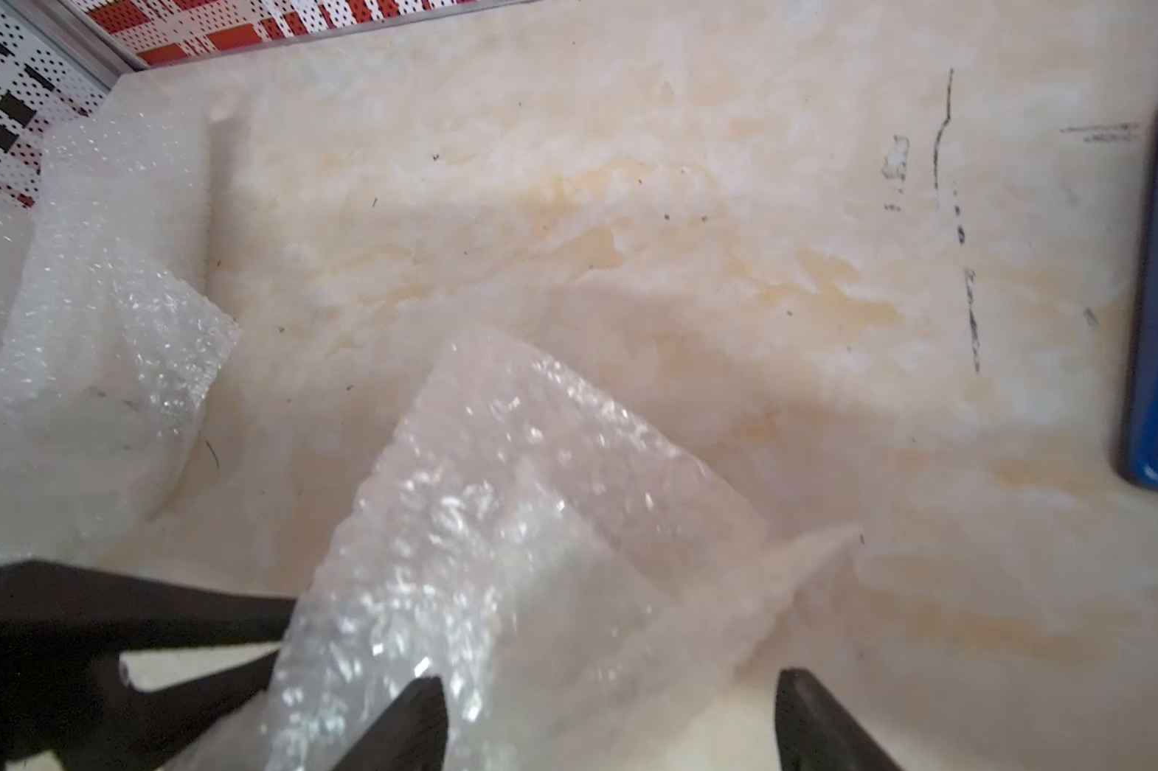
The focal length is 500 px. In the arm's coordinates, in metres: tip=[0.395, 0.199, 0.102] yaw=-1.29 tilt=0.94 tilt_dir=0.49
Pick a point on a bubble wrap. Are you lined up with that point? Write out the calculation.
Bubble wrap: at (60, 323)
Where the gripper would land if it went straight down: (676, 706)
Error right in the image ≈ -0.311 m
Error up in the image ≈ 0.167 m
Image right, in the arm's axes = (cos(yaw), sin(yaw)) = (cos(-1.29), sin(-1.29)) = (0.277, -0.961)
Image up, in the arm's axes = (-sin(yaw), cos(yaw)) = (0.961, 0.277)
Move = error right × image right + error up × image up = -0.311 × (0.277, -0.961) + 0.167 × (0.961, 0.277) = (0.074, 0.345) m
Goal = tip + move = (0.395, 0.199) + (0.074, 0.345) = (0.469, 0.544) m
Distance to move = √(0.074² + 0.345²) = 0.353 m
Lined up (within 0.02 m)? 0.353 ≥ 0.02, so no
